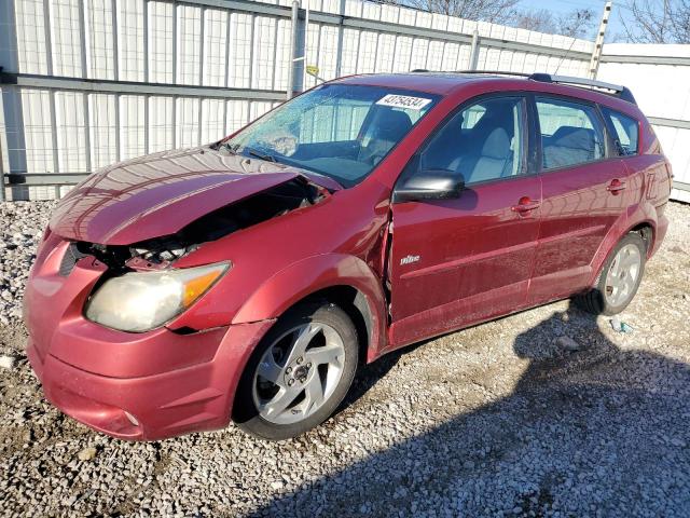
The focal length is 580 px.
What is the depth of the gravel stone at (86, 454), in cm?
273.0
